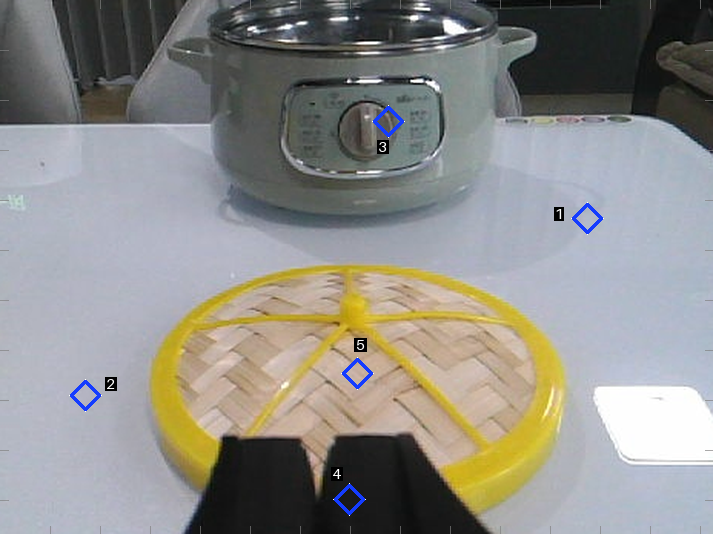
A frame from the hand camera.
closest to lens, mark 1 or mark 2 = Mark 2.
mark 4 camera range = 9.7 centimeters.
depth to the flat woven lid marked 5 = 37.0 centimeters.
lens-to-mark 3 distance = 55.3 centimeters.
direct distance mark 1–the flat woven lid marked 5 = 33.3 centimeters.
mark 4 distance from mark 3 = 47.6 centimeters.
